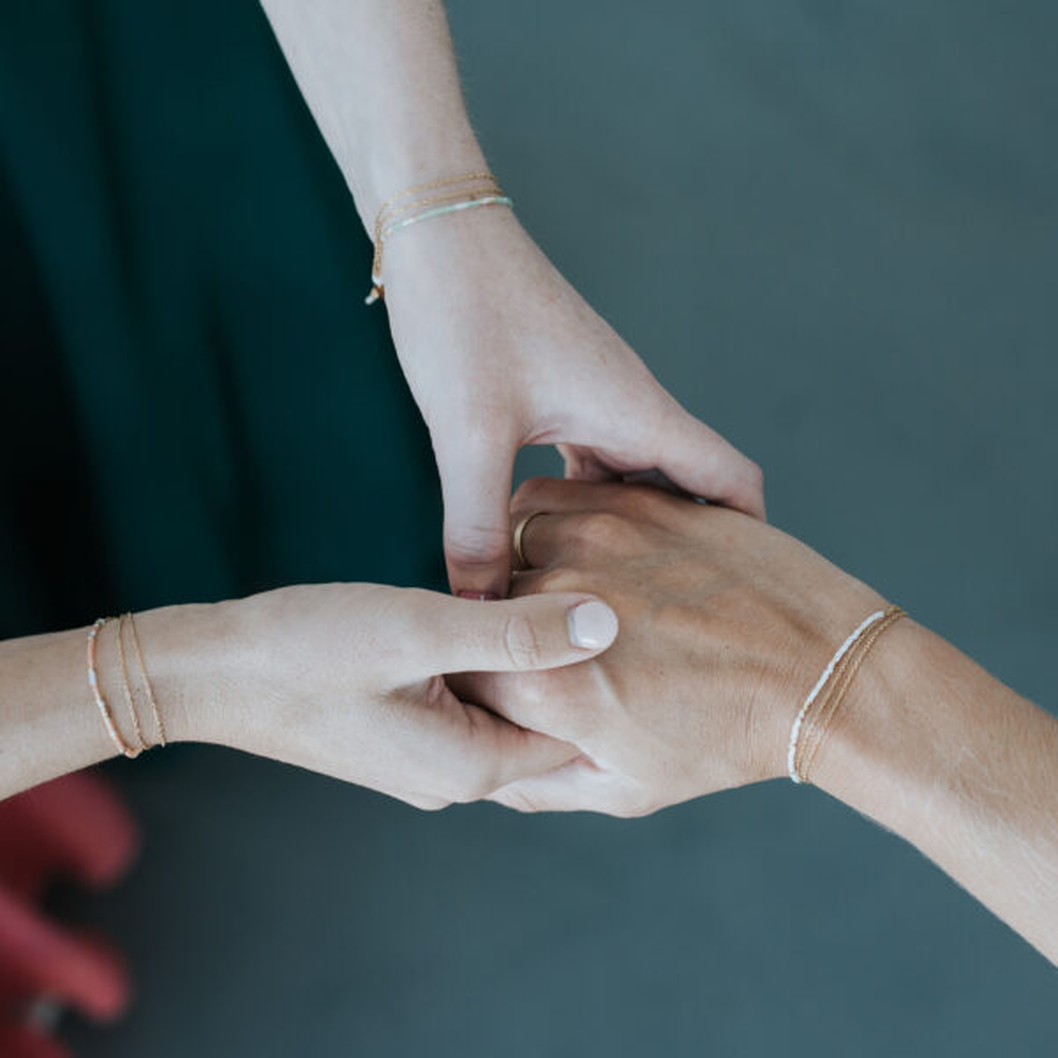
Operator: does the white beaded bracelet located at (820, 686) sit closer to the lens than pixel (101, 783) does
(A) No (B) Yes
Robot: (B) Yes
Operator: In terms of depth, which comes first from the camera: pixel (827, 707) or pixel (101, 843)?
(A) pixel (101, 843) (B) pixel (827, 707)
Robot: (B) pixel (827, 707)
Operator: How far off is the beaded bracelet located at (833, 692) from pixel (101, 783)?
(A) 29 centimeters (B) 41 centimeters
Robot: (A) 29 centimeters
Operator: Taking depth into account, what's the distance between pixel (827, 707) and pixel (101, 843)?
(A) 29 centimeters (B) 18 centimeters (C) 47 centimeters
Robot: (A) 29 centimeters
